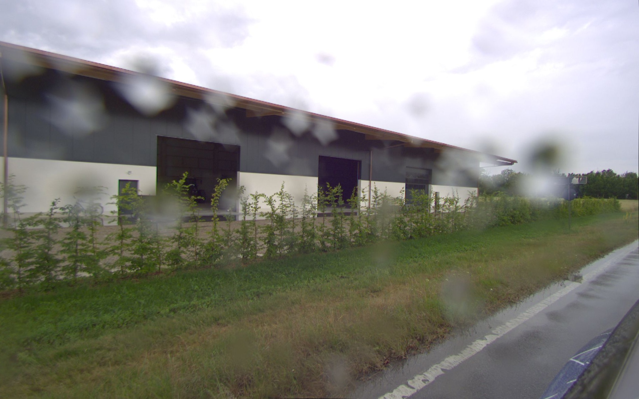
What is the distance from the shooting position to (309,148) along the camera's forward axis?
2973 centimetres

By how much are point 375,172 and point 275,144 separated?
13.1 metres

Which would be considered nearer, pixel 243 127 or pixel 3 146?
pixel 3 146

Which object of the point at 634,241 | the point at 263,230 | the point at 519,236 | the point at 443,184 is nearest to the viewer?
the point at 263,230

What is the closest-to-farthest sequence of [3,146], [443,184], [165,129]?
1. [3,146]
2. [165,129]
3. [443,184]

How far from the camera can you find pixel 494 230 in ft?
50.0

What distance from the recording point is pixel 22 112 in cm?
1721

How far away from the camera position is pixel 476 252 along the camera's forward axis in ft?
32.6

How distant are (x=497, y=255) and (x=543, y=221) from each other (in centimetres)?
1407

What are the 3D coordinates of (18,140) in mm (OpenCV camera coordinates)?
(-15376, -2746, 17136)

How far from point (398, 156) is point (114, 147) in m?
28.7

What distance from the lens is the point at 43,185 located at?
17826mm

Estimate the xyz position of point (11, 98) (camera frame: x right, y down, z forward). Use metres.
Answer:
(-15.52, -4.79, 16.90)

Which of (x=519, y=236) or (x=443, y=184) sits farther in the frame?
(x=443, y=184)

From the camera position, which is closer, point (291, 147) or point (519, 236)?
point (519, 236)

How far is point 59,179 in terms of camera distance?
18275 millimetres

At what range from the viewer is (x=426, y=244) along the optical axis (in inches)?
439

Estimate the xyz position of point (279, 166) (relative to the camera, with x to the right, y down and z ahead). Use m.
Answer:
(-3.00, -2.33, 27.72)

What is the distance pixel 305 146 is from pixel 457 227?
1757cm

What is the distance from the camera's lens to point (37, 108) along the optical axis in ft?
57.7

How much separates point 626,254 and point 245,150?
22243 mm

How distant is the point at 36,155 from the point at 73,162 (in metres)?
1.59

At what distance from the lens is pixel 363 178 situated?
34686 millimetres
